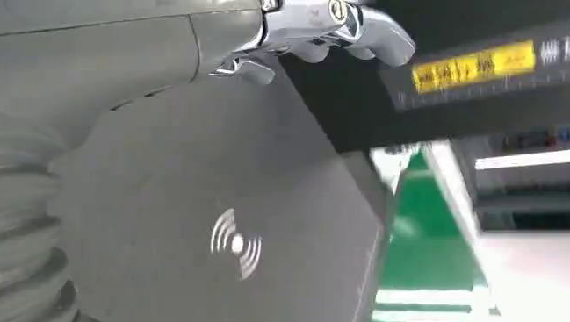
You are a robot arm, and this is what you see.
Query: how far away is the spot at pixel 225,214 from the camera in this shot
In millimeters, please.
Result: Estimated at 258 mm.
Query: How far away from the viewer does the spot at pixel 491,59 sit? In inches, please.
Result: Roughly 9.3 in from the viewpoint.
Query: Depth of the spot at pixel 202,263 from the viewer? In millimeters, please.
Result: About 236 mm from the camera.
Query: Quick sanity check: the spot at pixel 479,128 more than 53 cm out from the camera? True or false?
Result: false
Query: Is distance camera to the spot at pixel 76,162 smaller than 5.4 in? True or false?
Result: false
